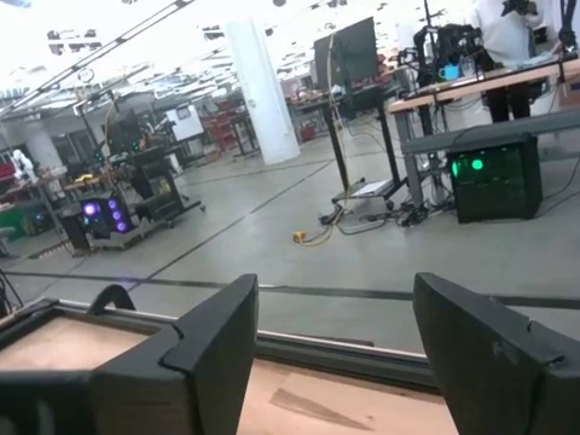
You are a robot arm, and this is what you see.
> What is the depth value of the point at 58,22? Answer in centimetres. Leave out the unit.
494.5
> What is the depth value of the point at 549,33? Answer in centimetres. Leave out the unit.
249.8
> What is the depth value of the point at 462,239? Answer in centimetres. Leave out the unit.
244.3
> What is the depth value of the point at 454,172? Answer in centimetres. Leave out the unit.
254.2
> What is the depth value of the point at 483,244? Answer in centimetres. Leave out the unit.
230.6
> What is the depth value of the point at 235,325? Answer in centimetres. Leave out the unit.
8.1
